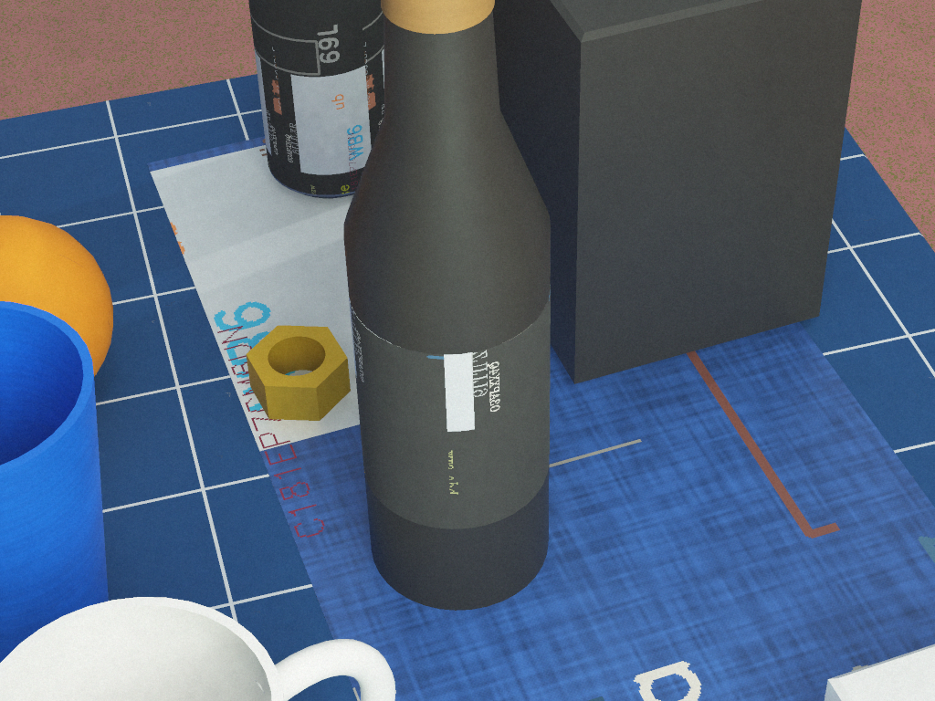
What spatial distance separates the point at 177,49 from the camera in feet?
7.42

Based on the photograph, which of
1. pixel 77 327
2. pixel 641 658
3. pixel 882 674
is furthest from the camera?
pixel 77 327

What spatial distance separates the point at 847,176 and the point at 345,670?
36.4 cm

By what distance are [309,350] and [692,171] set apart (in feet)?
0.51

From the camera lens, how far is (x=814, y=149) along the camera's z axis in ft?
2.20

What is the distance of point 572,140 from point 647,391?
0.11 metres

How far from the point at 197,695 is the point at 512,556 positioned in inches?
4.80

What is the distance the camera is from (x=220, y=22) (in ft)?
7.55

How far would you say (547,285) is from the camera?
56.4cm

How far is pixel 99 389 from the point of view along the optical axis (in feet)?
2.34

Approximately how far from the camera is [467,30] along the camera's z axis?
1.637ft

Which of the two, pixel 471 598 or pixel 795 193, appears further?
pixel 795 193

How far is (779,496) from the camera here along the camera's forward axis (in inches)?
26.17

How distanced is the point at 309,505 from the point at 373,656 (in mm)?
140

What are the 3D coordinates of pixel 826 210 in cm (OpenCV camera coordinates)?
(12.9, -5.0, 69.2)

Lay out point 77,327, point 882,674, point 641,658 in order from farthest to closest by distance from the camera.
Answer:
point 77,327, point 641,658, point 882,674

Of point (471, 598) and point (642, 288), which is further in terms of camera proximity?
point (642, 288)

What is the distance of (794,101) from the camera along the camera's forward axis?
0.65 metres

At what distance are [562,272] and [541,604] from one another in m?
0.12

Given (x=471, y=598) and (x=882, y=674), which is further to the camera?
(x=471, y=598)

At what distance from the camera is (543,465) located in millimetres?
612

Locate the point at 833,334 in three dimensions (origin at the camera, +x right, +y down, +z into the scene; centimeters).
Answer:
(13.7, -0.6, 72.4)

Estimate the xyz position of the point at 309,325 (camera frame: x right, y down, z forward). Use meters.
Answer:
(-0.060, -0.010, 0.734)
